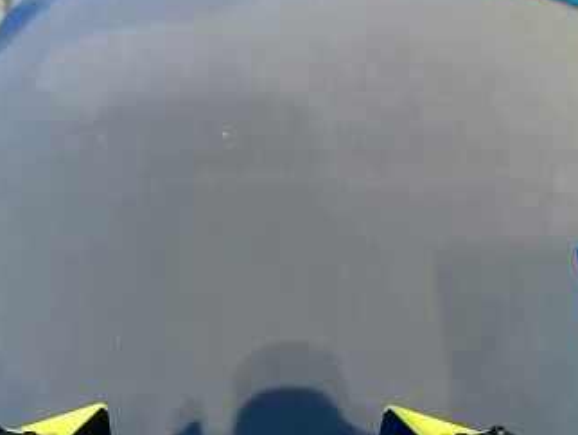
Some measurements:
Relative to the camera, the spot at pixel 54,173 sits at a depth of 0.279 metres.
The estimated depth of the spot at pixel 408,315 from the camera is 0.231 metres.
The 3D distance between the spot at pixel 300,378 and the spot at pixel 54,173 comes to 0.259 metres.
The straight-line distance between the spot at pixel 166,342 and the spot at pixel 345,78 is 0.255 metres.
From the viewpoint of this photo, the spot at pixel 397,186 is 0.269 metres away.
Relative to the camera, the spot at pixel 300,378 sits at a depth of 0.215 metres.
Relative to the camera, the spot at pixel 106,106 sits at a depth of 0.307 metres.
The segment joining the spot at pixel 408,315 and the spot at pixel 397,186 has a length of 0.093 metres.
